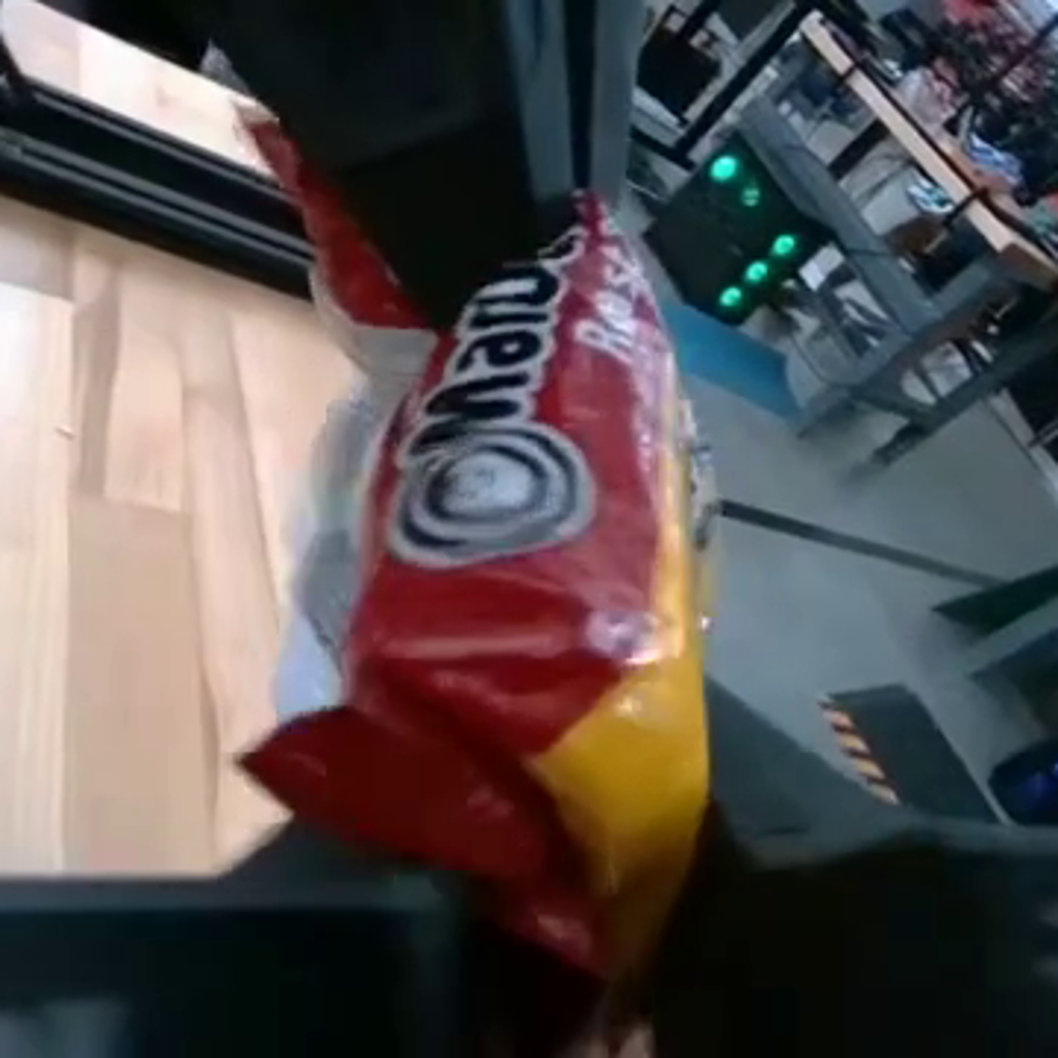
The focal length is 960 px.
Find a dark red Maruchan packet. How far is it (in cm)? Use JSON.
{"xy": [501, 762], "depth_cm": 6.5}
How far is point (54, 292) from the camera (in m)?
0.417
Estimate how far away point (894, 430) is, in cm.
339.5
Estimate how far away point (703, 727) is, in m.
0.072
